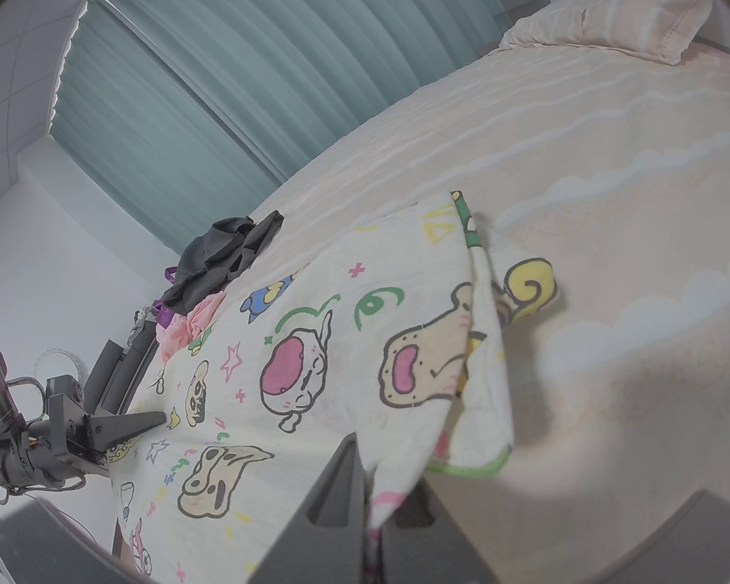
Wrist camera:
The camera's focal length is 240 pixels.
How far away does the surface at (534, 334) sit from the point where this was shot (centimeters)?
7.1cm.
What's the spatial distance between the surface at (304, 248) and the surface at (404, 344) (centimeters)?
21.3cm.
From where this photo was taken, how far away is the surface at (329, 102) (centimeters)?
116.5cm.
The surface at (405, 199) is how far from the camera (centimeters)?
18.7cm.
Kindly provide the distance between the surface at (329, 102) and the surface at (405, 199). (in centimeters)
142.5cm.
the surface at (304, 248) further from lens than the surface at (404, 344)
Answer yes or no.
Yes.
